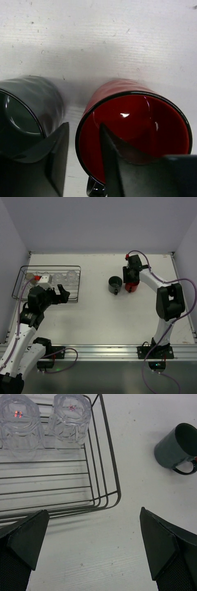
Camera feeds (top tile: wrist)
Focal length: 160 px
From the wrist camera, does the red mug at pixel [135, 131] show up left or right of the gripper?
right
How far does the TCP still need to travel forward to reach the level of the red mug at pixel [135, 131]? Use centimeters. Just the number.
1.5
